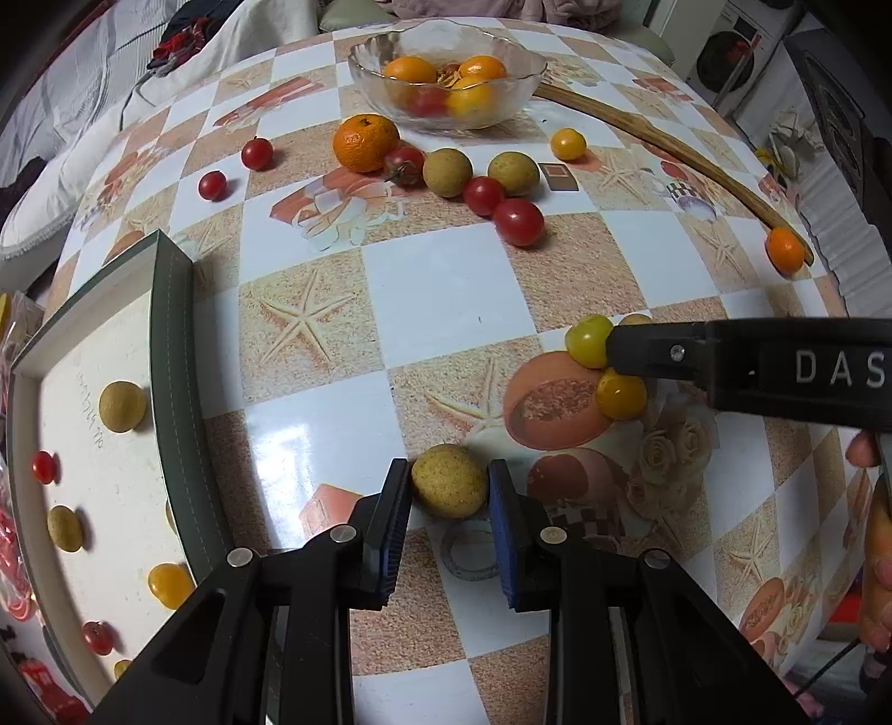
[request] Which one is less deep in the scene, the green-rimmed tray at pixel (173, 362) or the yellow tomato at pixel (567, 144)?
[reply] The green-rimmed tray
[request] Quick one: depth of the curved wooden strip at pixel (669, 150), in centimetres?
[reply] 19 cm
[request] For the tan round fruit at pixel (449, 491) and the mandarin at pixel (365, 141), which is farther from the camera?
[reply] The mandarin
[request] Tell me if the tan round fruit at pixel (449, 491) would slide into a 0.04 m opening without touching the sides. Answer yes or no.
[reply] Yes
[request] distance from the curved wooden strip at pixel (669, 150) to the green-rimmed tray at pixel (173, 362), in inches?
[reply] 14 in
